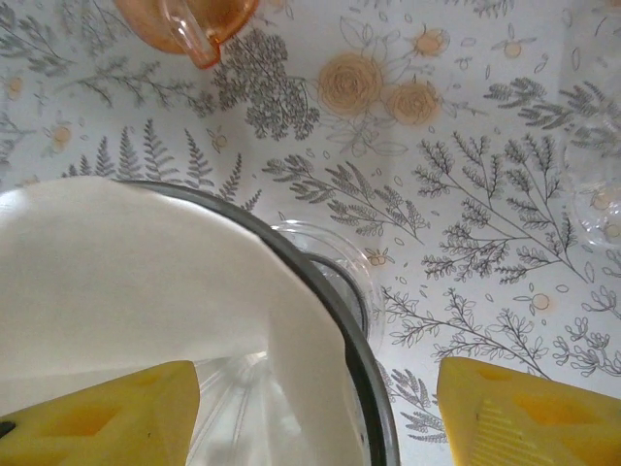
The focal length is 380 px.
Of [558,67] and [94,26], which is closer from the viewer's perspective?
[558,67]

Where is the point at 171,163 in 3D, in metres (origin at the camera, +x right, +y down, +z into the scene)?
(-0.098, -0.047, 0.260)

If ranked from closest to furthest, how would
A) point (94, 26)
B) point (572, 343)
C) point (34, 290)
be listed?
1. point (34, 290)
2. point (572, 343)
3. point (94, 26)

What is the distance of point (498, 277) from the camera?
0.220m

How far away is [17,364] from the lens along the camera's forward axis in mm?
89

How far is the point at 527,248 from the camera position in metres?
0.218

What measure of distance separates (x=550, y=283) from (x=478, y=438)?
17.6 centimetres

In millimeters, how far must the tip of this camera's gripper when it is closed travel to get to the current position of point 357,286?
144

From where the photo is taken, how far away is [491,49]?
0.738 ft

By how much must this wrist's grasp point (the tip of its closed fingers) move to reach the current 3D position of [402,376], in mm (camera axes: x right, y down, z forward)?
(52, 51, 135)

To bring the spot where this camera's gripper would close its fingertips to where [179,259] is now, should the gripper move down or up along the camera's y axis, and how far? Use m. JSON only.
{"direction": "up", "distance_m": 0.030}

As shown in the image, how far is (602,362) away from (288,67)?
256 millimetres

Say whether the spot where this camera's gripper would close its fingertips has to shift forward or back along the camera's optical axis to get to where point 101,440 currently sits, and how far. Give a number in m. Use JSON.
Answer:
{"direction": "back", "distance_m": 0.035}

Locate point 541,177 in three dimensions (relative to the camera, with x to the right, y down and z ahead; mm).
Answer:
(133, -32, 218)

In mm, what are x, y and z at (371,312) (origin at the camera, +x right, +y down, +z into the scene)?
(35, 49, 233)

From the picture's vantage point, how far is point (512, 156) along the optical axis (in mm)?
221

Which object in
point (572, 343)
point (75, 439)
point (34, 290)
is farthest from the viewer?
point (572, 343)

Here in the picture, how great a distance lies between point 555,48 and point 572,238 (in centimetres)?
11.1

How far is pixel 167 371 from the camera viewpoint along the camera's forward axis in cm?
8.3

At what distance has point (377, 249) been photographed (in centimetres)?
23.3

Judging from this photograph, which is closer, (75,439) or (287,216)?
(75,439)

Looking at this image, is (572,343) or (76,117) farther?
(76,117)

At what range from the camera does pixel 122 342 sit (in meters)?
0.103

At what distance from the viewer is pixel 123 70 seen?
269 mm

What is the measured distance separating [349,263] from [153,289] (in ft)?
0.512

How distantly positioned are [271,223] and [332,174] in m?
0.050
